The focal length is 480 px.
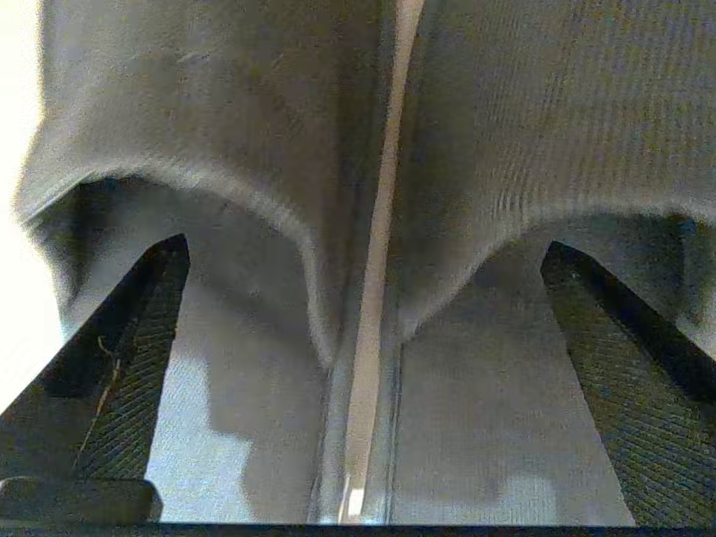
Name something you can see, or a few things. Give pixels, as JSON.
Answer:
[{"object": "slippers", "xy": [375, 149]}]

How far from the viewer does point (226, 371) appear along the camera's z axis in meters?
0.145

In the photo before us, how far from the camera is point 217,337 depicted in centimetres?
14.6

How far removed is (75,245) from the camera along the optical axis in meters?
0.137

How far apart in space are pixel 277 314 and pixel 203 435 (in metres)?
0.042

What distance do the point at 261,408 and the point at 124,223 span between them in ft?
0.227

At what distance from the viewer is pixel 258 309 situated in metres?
0.148

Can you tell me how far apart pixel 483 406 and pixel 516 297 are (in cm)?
3.4

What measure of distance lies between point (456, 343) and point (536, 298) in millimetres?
27

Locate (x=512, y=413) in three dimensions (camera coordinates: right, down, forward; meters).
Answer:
(0.046, 0.043, 0.146)

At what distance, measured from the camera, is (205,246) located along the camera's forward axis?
0.145 meters

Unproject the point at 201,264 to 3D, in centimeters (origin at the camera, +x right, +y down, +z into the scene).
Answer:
(-4.8, -0.1, 14.4)

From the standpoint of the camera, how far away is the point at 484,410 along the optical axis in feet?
0.481

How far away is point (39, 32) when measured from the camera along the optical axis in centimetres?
15.0

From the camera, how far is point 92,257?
0.458 feet
